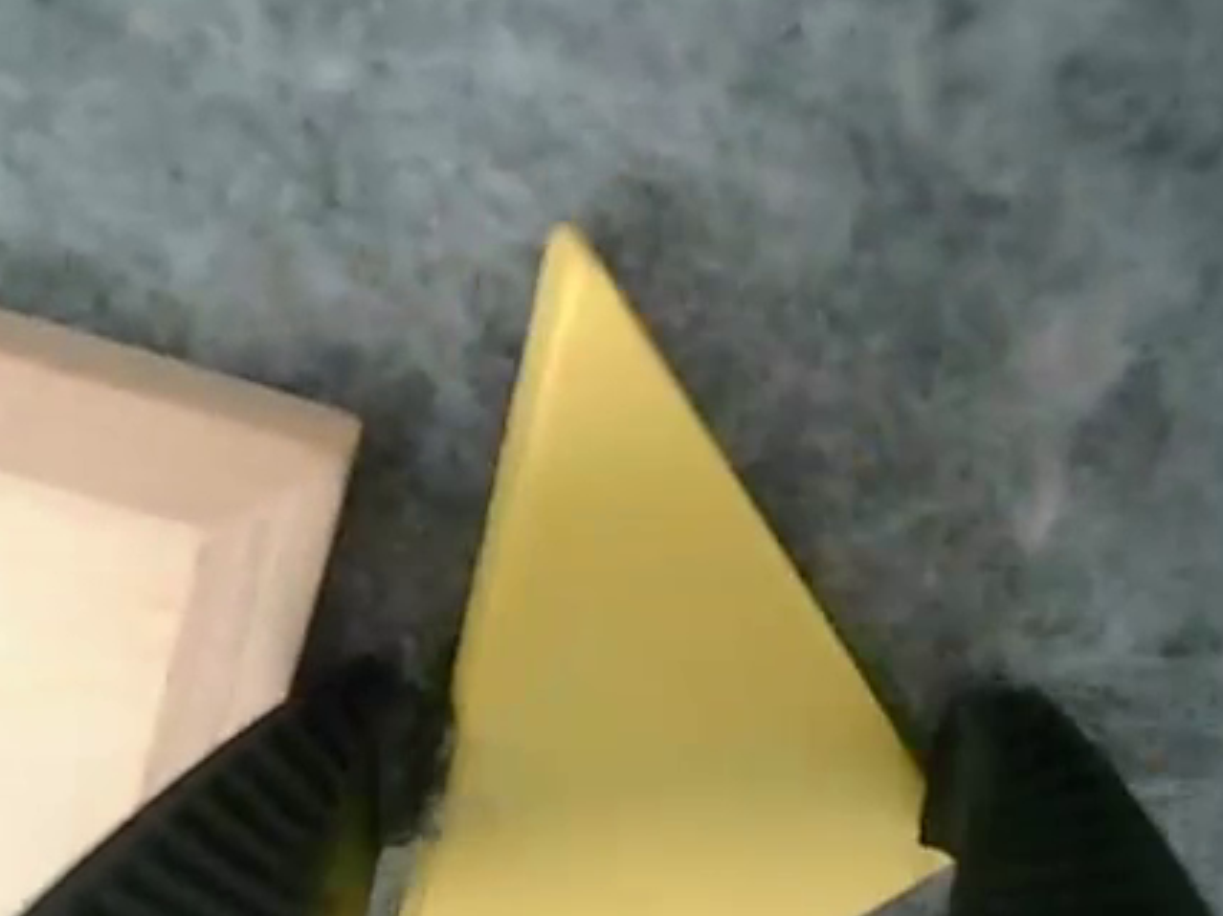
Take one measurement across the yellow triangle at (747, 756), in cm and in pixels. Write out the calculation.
True size ≈ 4.2 cm
Edges: (454, 693), (917, 794)
Apparent size = √((917 - 454)² + (794 - 693)²) = 474 px
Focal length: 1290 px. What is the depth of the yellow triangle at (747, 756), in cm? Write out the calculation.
Distance from the camera = focal length · true size / apparent size = 1290 · 4.2 / 474 = 11.4 cm
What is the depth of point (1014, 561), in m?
0.11
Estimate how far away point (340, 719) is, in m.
0.11
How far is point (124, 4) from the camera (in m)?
0.10
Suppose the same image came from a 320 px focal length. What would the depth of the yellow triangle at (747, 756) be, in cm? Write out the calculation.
Distance from the camera = focal length · true size / apparent size = 320 · 4.2 / 474 = 2.8 cm
